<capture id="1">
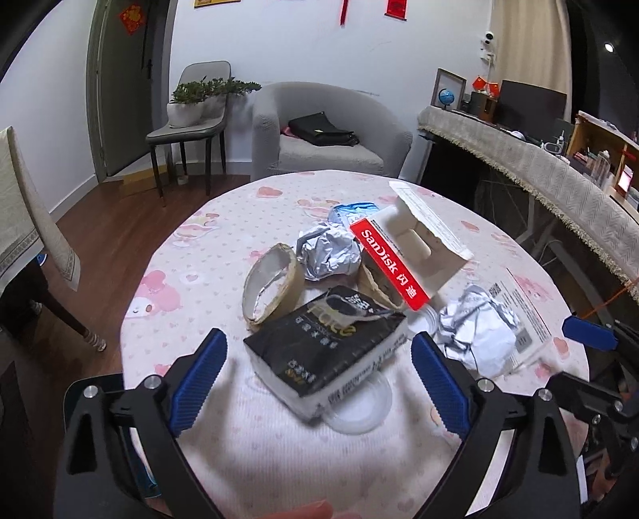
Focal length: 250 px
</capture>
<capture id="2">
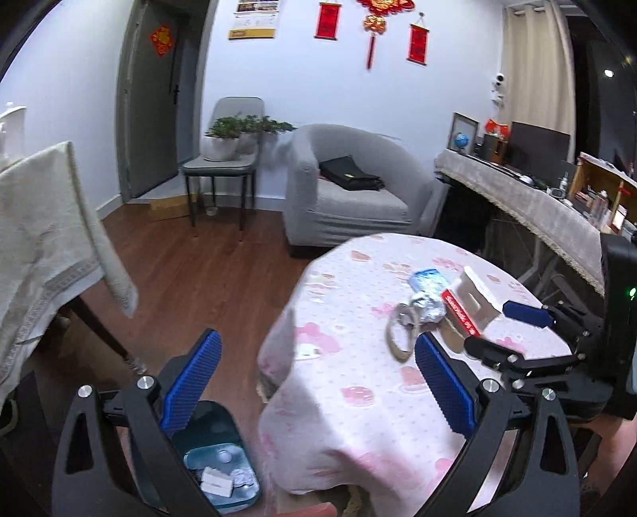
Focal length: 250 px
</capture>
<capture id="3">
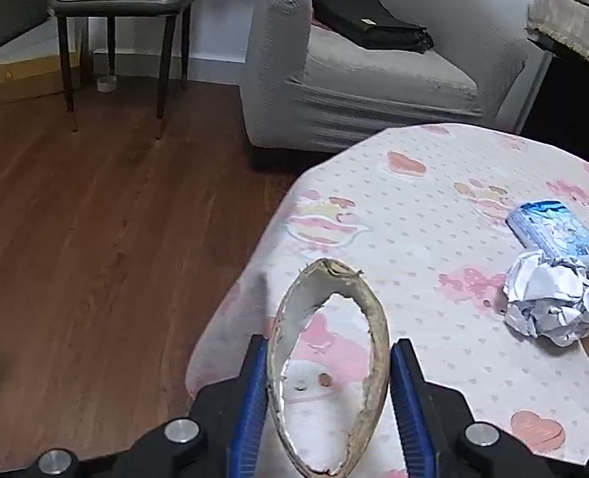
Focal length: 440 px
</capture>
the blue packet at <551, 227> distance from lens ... 25.8 centimeters
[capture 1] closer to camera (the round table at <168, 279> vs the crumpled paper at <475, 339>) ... the crumpled paper
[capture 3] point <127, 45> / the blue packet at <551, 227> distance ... 169.0 centimeters
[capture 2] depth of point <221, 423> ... 42.7 centimeters
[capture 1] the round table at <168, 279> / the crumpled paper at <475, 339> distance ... 21.1 centimeters
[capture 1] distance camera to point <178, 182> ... 142.0 centimeters
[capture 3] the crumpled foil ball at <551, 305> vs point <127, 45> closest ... the crumpled foil ball at <551, 305>
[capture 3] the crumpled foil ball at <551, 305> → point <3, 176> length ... 129.1 centimeters
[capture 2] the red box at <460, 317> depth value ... 24.6 centimeters
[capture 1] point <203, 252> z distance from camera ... 19.3 centimeters
